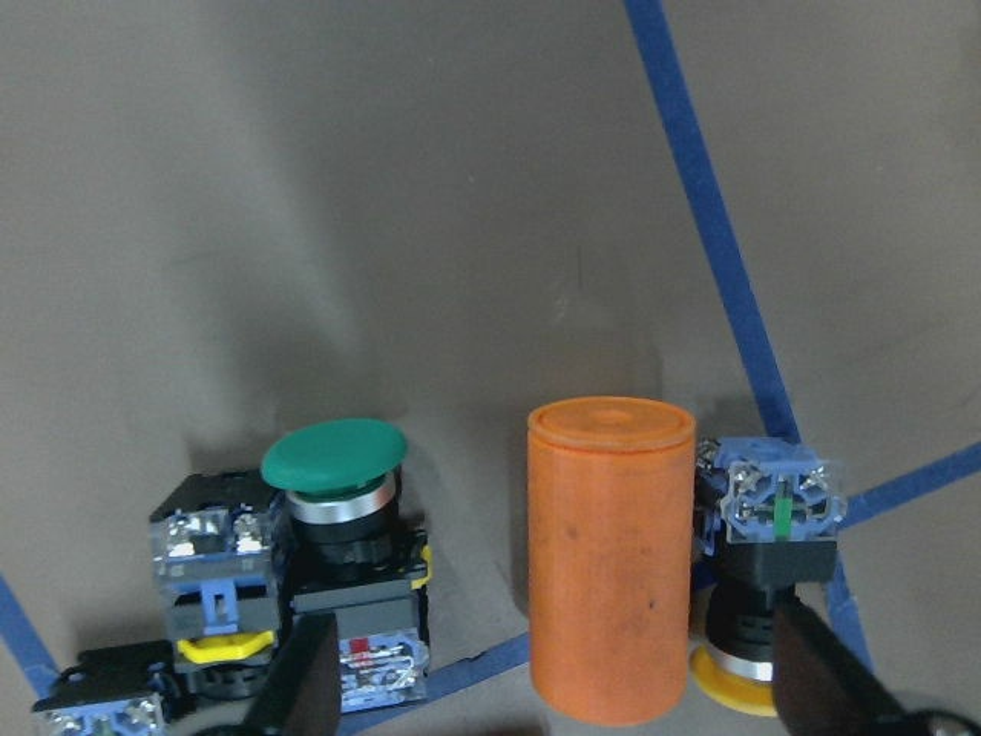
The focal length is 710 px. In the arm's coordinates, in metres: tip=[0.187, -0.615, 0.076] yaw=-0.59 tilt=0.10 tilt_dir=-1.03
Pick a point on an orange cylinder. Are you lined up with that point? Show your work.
Orange cylinder: at (609, 558)
Going straight down, the gripper lands at: (525, 550)
Error right in the picture ~ 0.020 m
Error up in the picture ~ 0.003 m
Picture right, in the arm's axes = (cos(yaw), sin(yaw)) = (cos(-0.59), sin(-0.59)) = (0.831, -0.556)
Picture up, in the arm's axes = (-sin(yaw), cos(yaw)) = (0.556, 0.831)
Move = error right * picture right + error up * picture up = 0.020 * (0.831, -0.556) + 0.003 * (0.556, 0.831) = (0.018, -0.009) m
Target = tip + move = (0.187, -0.615) + (0.018, -0.009) = (0.205, -0.624) m
Distance to move = sqrt(0.018**2 + (-0.009)**2) = 0.02012 m
Lined up (within 0.02 m)? 0.02012 >= 0.02, so no
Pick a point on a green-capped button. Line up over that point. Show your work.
Green-capped button: at (334, 459)
Going straight down, the gripper lands at: (525, 550)
Error right in the picture ~ -0.052 m
Error up in the picture ~ 0.029 m
Picture right, in the arm's axes = (cos(yaw), sin(yaw)) = (cos(-0.59), sin(-0.59)) = (0.831, -0.556)
Picture up, in the arm's axes = (-sin(yaw), cos(yaw)) = (0.556, 0.831)
Move = error right * picture right + error up * picture up = -0.052 * (0.831, -0.556) + 0.029 * (0.556, 0.831) = (-0.027, 0.053) m
Target = tip + move = (0.187, -0.615) + (-0.027, 0.053) = (0.160, -0.562) m
Distance to move = sqrt((-0.027)**2 + 0.053**2) = 0.059 m
Lined up before the move (within 0.02 m)? 0.059 >= 0.02, so no
